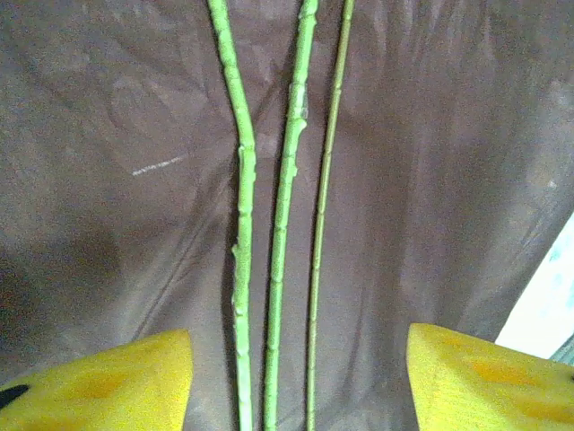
Question: Compute the depth of the paper near 134,135 in camera coordinates. Report lengths in centimeters.
Answer: around 10.1 centimetres

Question: Looking at this photo, is point 263,74 or point 72,162 farther from where the picture was taken?
Answer: point 263,74

Question: Is point 296,101 farther from the camera than point 146,86?
Answer: yes

Question: Where along the depth axis is point 392,394, counting from the camera, in centimeters?
Answer: around 22.0 centimetres

Question: Give me the direct distance from point 19,279 to the paper near 134,135. Report lengths in centimeters.
Answer: around 5.0 centimetres

Question: the depth at point 319,413, in centimeters?
Answer: around 18.0 centimetres

Question: depth from camera for point 19,279
Report lengths in centimeters.
Answer: around 9.2 centimetres

Question: Can you measure point 319,413 to point 72,162, in centimeters?
Answer: around 16.4 centimetres

